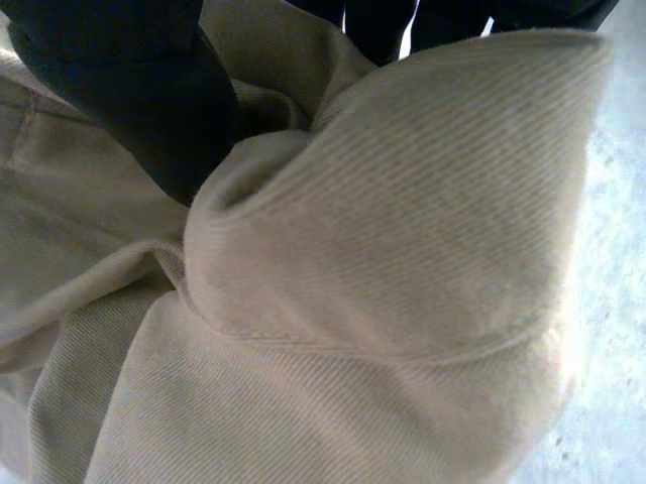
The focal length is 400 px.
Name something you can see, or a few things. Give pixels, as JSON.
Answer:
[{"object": "beige garment", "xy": [385, 252]}]

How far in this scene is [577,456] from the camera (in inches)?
21.54

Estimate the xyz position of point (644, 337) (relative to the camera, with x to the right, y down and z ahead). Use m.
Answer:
(0.529, 0.161, 0.641)

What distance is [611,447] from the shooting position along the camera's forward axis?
0.564 metres

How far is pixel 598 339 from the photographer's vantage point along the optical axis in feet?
2.031

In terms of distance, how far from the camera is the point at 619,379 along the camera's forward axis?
0.604 m

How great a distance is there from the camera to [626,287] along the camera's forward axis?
0.662 metres

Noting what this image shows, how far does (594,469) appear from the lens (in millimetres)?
547

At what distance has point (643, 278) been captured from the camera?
2.212 feet

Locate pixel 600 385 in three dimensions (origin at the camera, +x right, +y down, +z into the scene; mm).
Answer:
(422, 222, 592)

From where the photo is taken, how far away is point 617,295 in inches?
25.69
